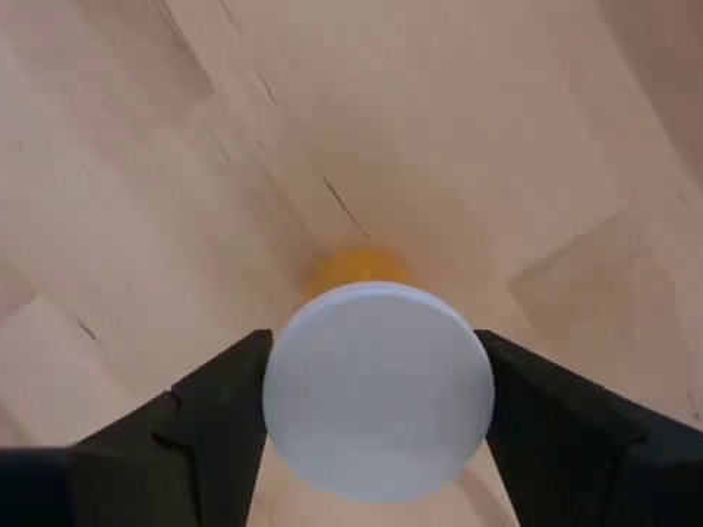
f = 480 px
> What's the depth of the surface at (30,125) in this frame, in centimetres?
14.9 cm
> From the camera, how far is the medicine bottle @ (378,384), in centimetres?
8.7 cm
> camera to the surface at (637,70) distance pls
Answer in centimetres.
14.9 cm
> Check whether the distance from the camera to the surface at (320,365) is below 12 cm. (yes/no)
yes
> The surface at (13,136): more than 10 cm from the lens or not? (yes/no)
yes
